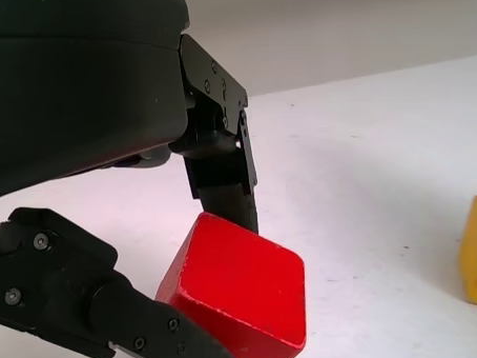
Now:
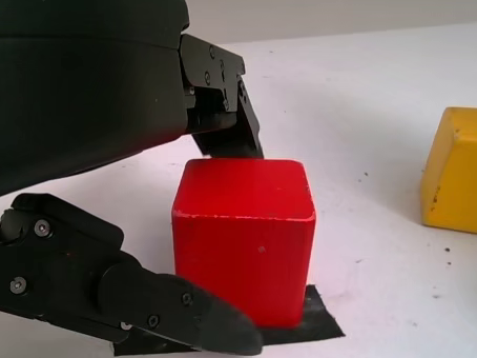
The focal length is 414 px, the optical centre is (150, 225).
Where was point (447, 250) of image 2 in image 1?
out of view
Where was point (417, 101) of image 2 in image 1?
[441, 159]
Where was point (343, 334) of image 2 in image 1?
out of view
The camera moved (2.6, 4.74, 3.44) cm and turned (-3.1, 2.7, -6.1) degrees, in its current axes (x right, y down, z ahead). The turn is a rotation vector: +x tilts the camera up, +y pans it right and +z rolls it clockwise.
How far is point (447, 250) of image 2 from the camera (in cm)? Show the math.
In image 1: out of view, so can't triangulate
Depth ≈ 18.5 cm
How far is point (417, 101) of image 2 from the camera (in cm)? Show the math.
In image 1: (441, 159)
Lens distortion: small
With the camera's turn undone = (441, 159) rotated by (3.1, -2.7, 6.1) degrees = (421, 168)
Disparity in y = 168 − 101 = 67 px
Pixels from centre = 168 − 225 = -57 px
Depth = (focal length × move down − pixels from centre × move ahead) / disparity = (414 × 4.74 − (-57) × 3.44) / 67 = (1962.36 − (-196.08)) / 67 = 2158.44 / 67 = 32.2 cm
